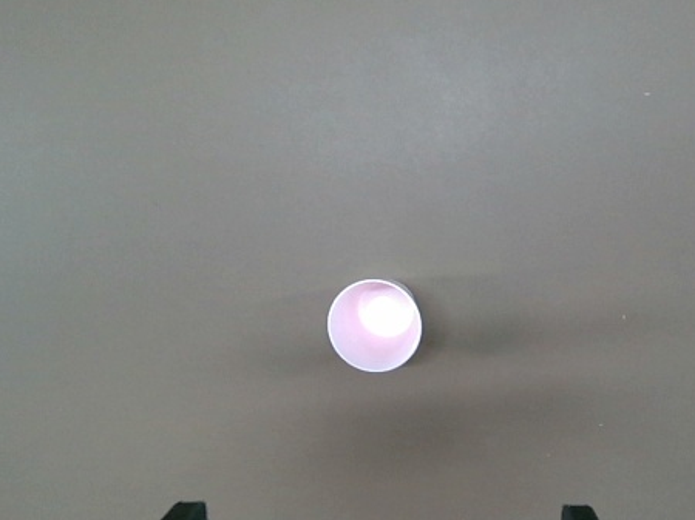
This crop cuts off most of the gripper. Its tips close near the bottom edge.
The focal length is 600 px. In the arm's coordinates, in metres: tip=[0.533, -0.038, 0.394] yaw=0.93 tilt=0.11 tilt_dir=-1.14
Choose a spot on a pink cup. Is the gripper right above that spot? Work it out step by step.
Pink cup: at (374, 317)
Where the gripper would land: (435, 281)
Error right in the image ≈ -0.058 m
Error up in the image ≈ -0.032 m
Image right, in the arm's axes = (cos(yaw), sin(yaw)) = (cos(0.93), sin(0.93)) = (0.598, 0.802)
Image up, in the arm's axes = (-sin(yaw), cos(yaw)) = (-0.802, 0.598)
Move = error right * image right + error up * image up = -0.058 * (0.598, 0.802) + (-0.032) * (-0.802, 0.598) = (-0.009, -0.066) m
Target = tip + move = (0.533, -0.038) + (-0.009, -0.066) = (0.524, -0.104) m
Distance to move = sqrt((-0.009)^2 + (-0.066)^2) = 0.067 m
Lined up (within 0.02 m)? 0.067 >= 0.02, so no
